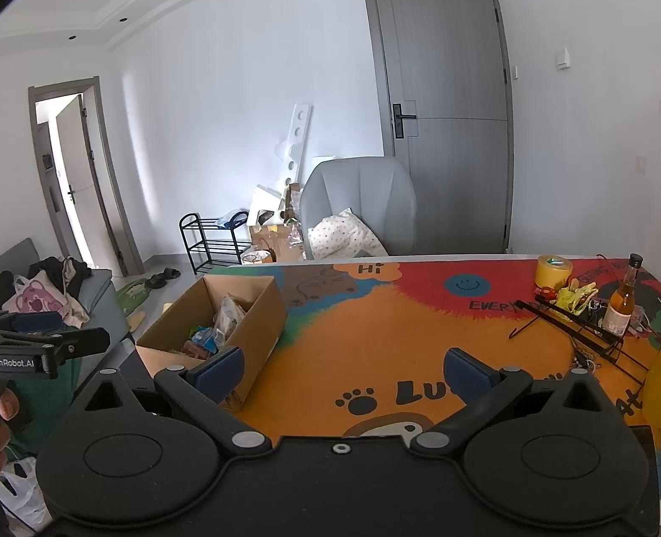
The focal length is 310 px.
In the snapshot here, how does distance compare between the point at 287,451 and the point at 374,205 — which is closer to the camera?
the point at 287,451

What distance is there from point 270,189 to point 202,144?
81.0 cm

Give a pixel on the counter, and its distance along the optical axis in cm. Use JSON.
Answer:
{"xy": [375, 333], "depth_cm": 51.4}

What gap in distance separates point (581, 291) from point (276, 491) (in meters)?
0.59

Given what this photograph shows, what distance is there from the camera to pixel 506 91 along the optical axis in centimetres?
158.8

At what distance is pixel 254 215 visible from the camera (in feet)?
6.93

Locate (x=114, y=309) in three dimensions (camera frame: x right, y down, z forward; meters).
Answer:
(-1.318, 0.242, 1.574)

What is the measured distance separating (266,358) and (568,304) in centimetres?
52.9

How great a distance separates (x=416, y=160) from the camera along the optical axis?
198.5 centimetres

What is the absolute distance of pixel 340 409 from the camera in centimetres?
38.3

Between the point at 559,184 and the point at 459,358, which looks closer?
the point at 459,358

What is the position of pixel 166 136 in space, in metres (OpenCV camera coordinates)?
(-1.436, -1.146, 2.296)

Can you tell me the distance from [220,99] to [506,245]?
2.43m

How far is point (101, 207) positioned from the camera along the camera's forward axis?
8.214ft

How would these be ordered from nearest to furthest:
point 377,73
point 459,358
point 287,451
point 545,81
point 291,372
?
point 287,451
point 459,358
point 291,372
point 545,81
point 377,73

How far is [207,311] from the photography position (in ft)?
1.85

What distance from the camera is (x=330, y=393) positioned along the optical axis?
410mm

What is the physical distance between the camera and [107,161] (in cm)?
229.4
